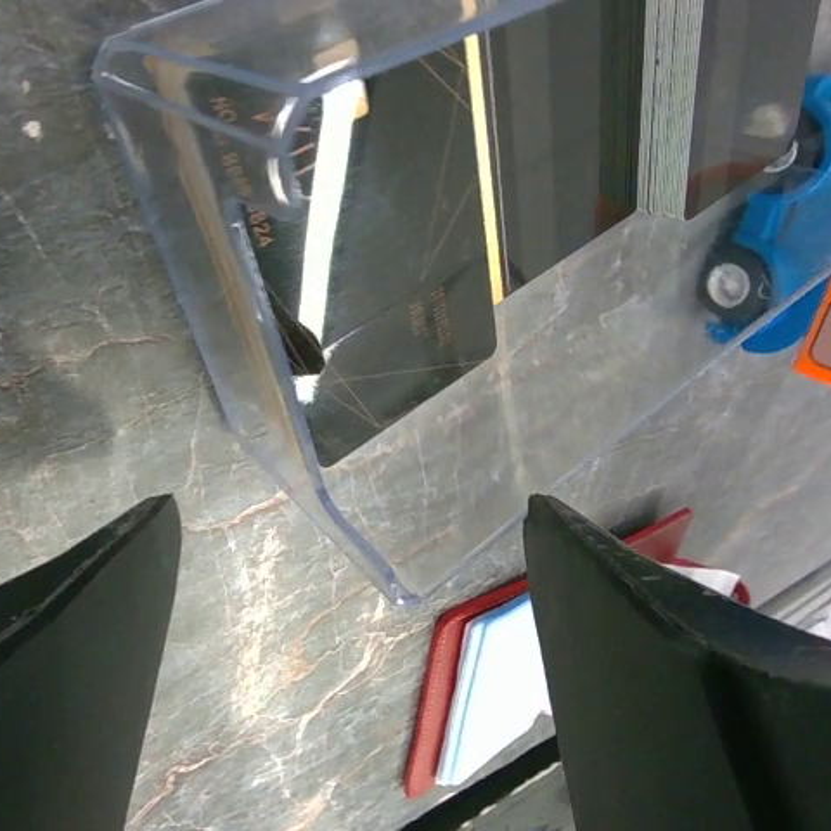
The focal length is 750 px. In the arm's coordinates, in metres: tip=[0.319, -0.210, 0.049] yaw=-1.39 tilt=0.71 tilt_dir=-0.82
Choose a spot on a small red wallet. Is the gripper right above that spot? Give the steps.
Small red wallet: pixel (657, 535)
Going straight down, the gripper lands at: (267, 441)
Gap right in the picture ≈ 0.203 m
Gap up in the picture ≈ -0.130 m
Picture right, in the arm's axes = (cos(yaw), sin(yaw)) = (cos(-1.39), sin(-1.39)) = (0.180, -0.984)
Picture up, in the arm's axes = (-sin(yaw), cos(yaw)) = (0.984, 0.180)
Move = gap right · picture right + gap up · picture up = 0.203 · (0.180, -0.984) + (-0.130) · (0.984, 0.180) = (-0.091, -0.223) m
New position = tip + move = (0.319, -0.210) + (-0.091, -0.223) = (0.228, -0.433) m
Distance to move = √((-0.091)² + (-0.223)²) = 0.241 m
Lined up (within 0.02 m)? 0.241 ≥ 0.02, so no
